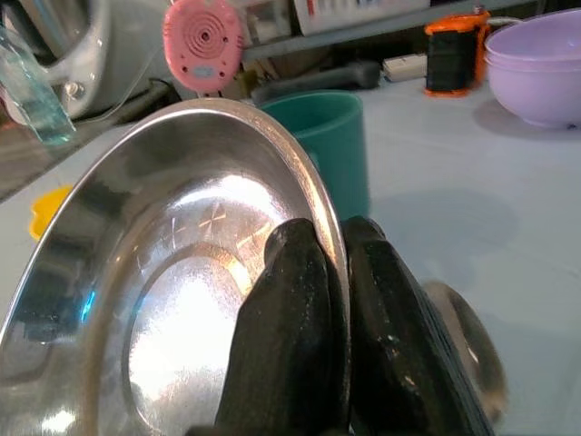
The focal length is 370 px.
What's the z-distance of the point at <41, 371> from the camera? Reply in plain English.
The range from the camera to the point at <41, 371> is 16 centimeters.
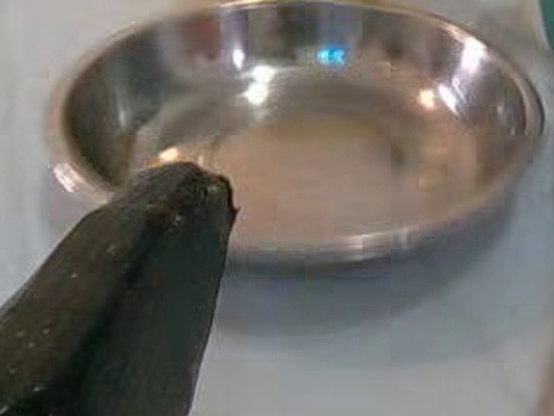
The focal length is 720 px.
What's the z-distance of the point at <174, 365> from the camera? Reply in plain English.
The range from the camera to the point at <174, 365> is 8 centimeters.
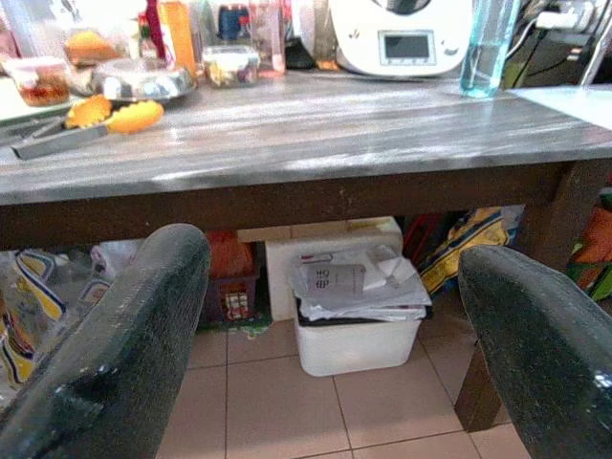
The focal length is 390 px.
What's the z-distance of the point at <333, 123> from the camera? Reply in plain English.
The range from the camera to the point at <333, 123> is 55 centimeters.
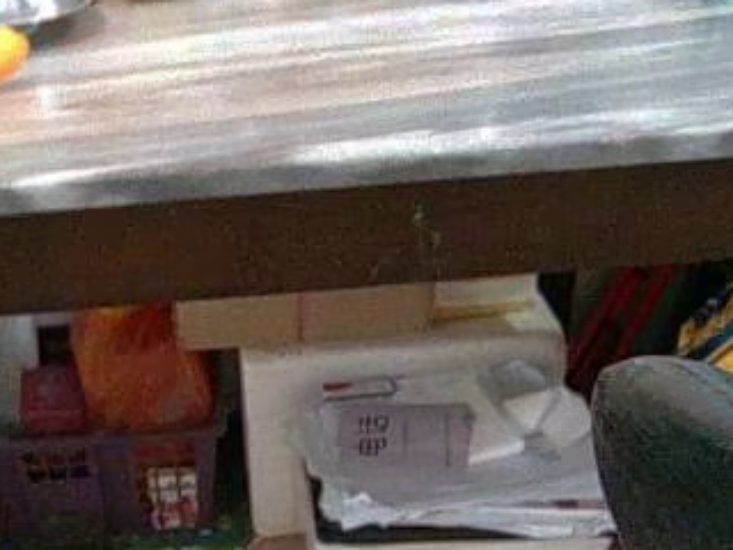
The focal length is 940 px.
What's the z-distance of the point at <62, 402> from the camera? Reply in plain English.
The range from the camera to the point at <62, 402> is 106 centimeters.
